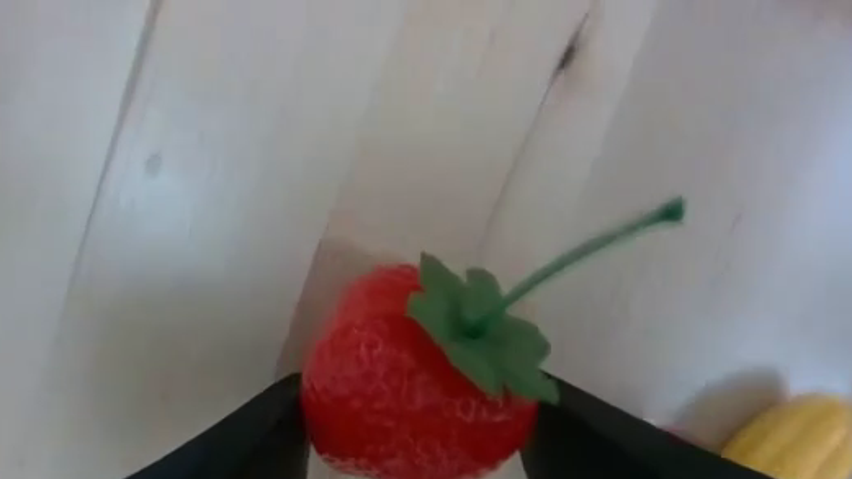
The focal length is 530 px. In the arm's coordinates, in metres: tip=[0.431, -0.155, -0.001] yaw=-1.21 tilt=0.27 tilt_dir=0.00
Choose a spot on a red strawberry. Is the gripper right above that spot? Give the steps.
Red strawberry: at (408, 398)
Where the gripper would land: (409, 391)
Offset right in the picture ≈ -0.005 m
Offset up in the picture ≈ 0.006 m
Picture right, in the arm's axes = (cos(yaw), sin(yaw)) = (cos(-1.21), sin(-1.21)) = (0.353, -0.936)
Picture up, in the arm's axes = (-sin(yaw), cos(yaw)) = (0.936, 0.353)
Move = offset right * picture right + offset up * picture up = -0.005 * (0.353, -0.936) + 0.006 * (0.936, 0.353) = (0.004, 0.007) m
Goal = tip + move = (0.431, -0.155) + (0.004, 0.007) = (0.435, -0.148) m
Distance to move = sqrt(0.004^2 + 0.007^2) = 0.008 m
Lined up (within 0.02 m)? 0.008 < 0.02, so yes
